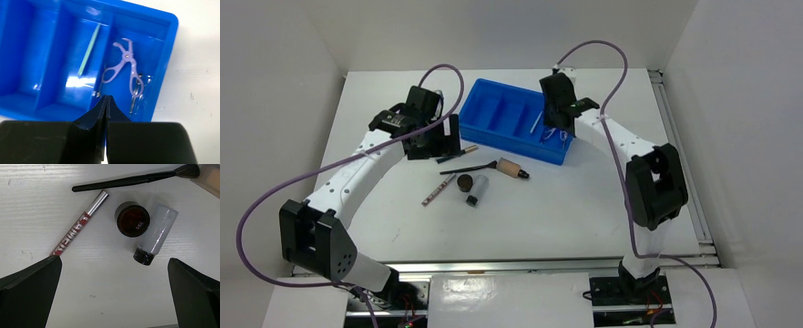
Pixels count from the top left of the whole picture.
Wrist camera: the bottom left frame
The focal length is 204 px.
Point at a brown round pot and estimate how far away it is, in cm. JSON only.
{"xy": [132, 219], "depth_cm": 27.4}
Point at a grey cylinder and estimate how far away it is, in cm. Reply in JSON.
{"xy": [155, 234], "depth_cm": 28.6}
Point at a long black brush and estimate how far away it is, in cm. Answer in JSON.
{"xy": [131, 179], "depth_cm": 27.7}
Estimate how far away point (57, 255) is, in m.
0.149
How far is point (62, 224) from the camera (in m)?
0.292
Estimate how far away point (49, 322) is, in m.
0.347
